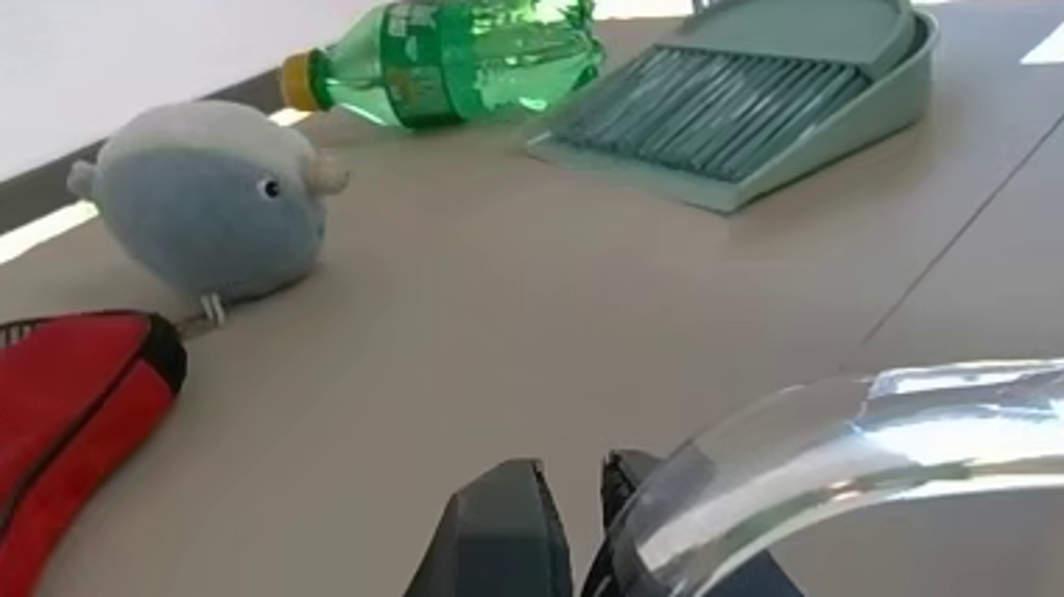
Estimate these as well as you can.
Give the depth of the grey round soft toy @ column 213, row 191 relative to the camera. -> Roughly 38.6cm.
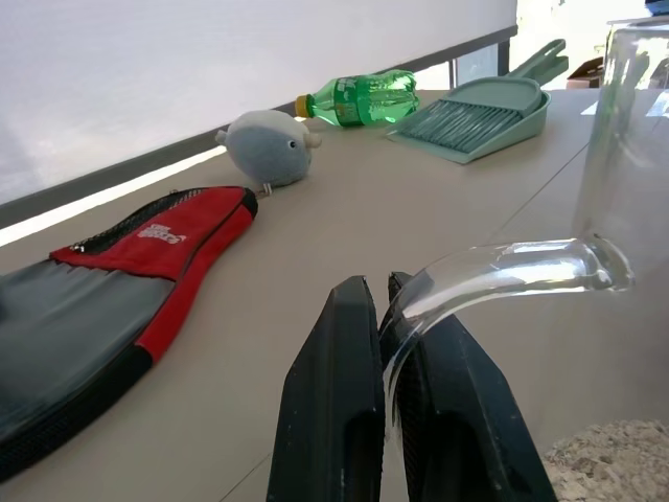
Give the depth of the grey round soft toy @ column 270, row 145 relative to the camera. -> Roughly 38.1cm.
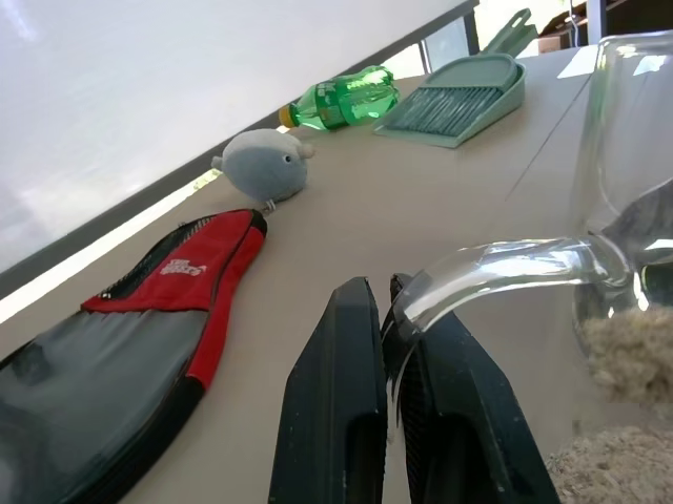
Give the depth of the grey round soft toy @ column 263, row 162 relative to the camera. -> Roughly 39.7cm.
